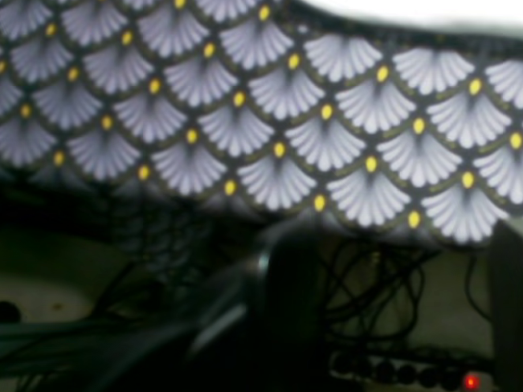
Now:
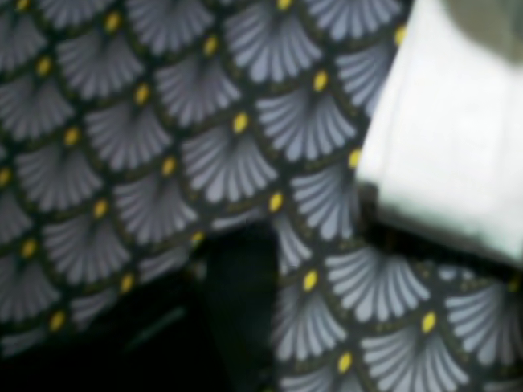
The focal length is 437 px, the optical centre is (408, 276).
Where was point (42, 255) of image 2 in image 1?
out of view
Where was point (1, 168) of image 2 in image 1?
out of view
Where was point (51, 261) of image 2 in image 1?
out of view
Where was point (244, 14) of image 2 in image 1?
out of view
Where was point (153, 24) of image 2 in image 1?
out of view
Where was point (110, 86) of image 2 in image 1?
out of view
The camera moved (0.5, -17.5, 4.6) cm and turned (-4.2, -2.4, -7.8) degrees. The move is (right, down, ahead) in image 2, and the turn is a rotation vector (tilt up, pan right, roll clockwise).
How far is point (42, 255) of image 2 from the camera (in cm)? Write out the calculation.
Match in image 1: out of view, so can't triangulate
Depth by eye ≈ 14.4 cm
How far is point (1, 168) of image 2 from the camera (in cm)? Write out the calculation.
Match in image 1: out of view, so can't triangulate
Depth by eye ≈ 14.7 cm
